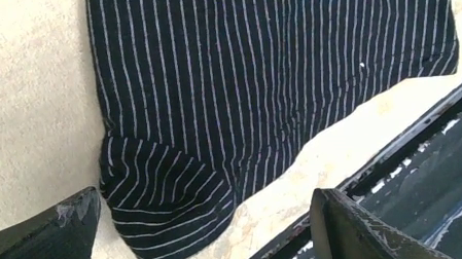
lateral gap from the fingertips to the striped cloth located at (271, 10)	2.3cm to the right
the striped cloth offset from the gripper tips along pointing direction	8.5cm
